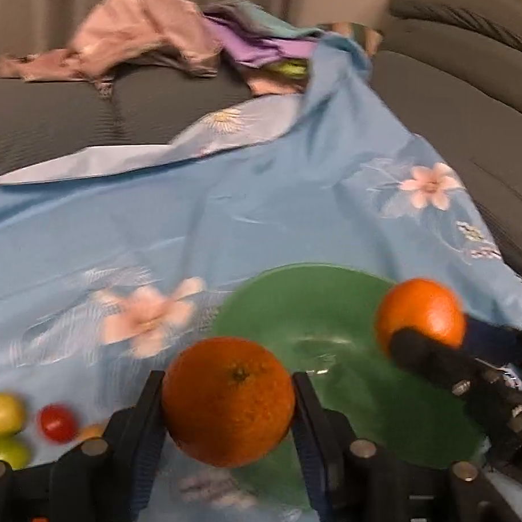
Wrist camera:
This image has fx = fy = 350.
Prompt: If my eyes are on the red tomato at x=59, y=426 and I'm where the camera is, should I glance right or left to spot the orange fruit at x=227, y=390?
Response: right

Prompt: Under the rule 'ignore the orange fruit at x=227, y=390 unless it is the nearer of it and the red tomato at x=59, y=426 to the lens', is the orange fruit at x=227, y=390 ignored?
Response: no

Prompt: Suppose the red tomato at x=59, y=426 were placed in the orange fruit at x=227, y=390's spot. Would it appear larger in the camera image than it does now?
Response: yes

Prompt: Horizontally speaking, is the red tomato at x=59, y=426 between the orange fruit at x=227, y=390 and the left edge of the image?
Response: yes

